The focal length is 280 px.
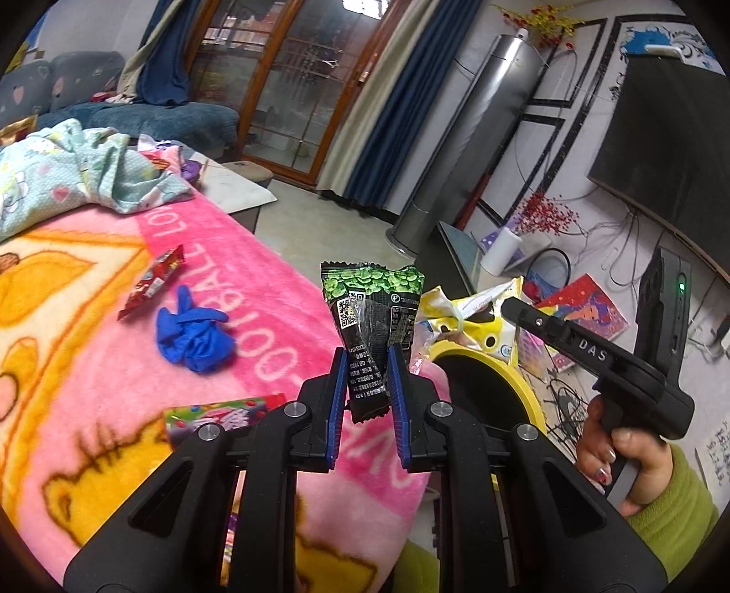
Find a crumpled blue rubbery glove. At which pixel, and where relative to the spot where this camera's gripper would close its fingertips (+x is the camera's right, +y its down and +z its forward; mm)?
(194, 335), offset (-133, 1, 58)

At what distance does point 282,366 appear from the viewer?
0.238m

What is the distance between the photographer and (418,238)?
1892 mm

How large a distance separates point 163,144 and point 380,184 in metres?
1.629

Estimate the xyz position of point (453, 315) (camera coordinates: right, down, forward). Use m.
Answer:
(0.064, 0.018, 0.197)

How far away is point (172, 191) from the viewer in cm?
34.5

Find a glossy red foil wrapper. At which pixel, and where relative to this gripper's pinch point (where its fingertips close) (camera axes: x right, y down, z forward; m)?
(151,283), offset (-0.203, -0.042, 0.081)

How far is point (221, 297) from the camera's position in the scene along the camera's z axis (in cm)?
26.4

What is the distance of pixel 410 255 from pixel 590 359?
1.823m

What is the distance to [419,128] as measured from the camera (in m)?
1.751

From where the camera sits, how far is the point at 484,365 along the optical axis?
472 millimetres

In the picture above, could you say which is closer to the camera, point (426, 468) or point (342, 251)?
point (426, 468)

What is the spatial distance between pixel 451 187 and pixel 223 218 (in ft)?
5.371

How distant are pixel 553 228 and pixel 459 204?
98.5cm

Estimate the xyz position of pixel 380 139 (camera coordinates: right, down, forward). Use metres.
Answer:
(0.112, -1.052, 1.760)

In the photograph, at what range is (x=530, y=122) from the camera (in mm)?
1376

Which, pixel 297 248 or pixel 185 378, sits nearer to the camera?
pixel 185 378

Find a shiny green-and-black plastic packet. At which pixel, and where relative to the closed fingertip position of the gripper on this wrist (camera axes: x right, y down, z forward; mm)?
(372,319), offset (4, -23, -14)

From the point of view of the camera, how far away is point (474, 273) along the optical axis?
989 mm

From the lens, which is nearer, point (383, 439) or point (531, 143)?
point (383, 439)

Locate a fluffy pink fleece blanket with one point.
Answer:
(114,365)
